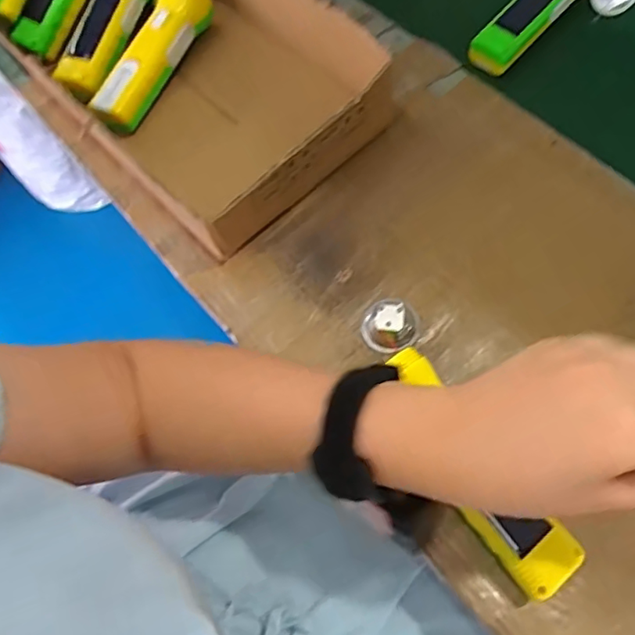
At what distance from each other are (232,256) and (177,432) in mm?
181

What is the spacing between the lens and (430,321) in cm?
42.5

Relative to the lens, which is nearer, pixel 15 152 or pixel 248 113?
pixel 248 113

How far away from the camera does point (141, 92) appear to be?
19.72 inches

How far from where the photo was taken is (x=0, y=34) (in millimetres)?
527

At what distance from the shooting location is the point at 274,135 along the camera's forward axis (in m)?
0.508

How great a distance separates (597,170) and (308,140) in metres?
0.255

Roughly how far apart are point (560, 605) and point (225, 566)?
221 mm

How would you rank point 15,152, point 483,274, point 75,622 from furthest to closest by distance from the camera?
point 15,152, point 483,274, point 75,622

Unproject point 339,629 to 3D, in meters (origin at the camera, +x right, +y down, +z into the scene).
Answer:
(0.017, 0.216, 0.412)

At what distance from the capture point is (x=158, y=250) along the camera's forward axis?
0.480 meters

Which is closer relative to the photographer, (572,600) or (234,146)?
(572,600)

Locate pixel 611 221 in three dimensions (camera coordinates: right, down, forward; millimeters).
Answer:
(243, -80, 430)

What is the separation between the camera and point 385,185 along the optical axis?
472mm

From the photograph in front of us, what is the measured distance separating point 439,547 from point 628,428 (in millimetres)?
191

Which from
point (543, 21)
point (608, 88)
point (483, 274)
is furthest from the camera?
point (608, 88)

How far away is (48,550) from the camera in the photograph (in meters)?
0.230

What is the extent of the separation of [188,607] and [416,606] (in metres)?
0.242

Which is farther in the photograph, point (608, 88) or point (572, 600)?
point (608, 88)

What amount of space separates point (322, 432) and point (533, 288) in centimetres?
23.4

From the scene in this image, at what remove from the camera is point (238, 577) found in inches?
15.95

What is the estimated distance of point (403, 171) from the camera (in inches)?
18.70

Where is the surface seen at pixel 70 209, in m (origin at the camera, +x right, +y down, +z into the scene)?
(-0.580, -0.264, 1.318)
